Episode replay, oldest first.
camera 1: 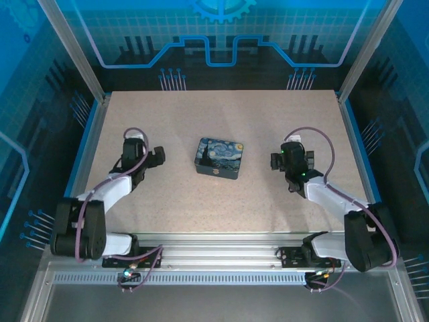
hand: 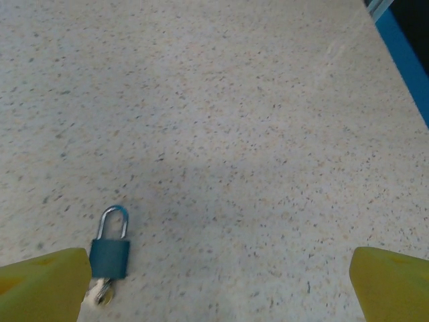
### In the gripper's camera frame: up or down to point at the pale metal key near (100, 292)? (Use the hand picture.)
Down

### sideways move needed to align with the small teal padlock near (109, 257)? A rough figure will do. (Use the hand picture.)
71 mm to the left

